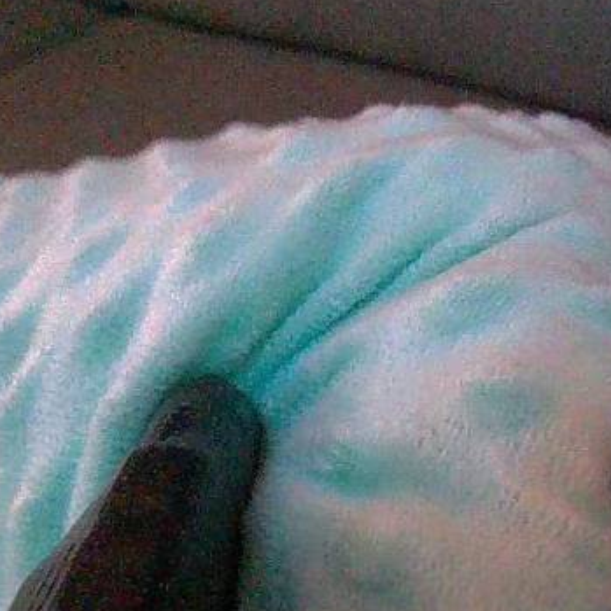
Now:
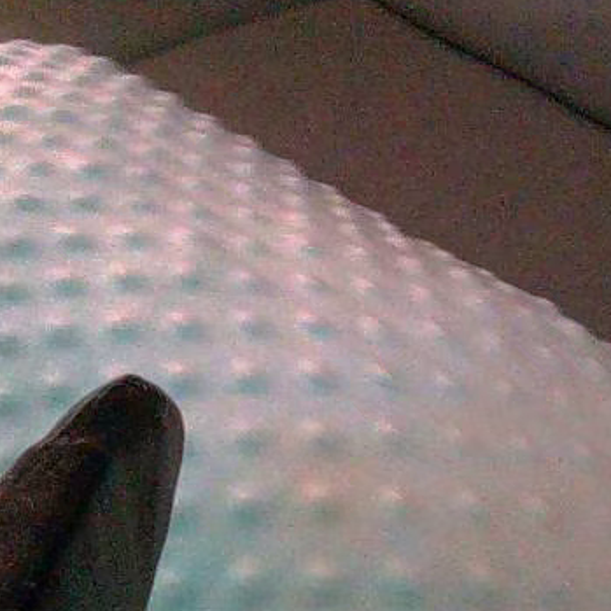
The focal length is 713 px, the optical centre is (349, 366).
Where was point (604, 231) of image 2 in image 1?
hidden
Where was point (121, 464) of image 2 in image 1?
on the gripper
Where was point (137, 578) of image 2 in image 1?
on the gripper
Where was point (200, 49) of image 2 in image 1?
out of view
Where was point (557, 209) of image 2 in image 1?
hidden
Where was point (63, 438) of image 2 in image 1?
on the gripper
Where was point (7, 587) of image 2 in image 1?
on the gripper
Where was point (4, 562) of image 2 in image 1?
on the gripper
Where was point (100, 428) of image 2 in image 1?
on the gripper
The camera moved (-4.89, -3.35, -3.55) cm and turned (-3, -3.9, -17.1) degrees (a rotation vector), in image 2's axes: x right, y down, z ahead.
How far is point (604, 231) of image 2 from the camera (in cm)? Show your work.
Same point in image 1: hidden, so can't triangulate
Depth ≈ 39.8 cm
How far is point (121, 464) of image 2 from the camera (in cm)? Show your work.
Same point in image 1: it moves with the camera, so can't triangulate
Depth ≈ 7.6 cm
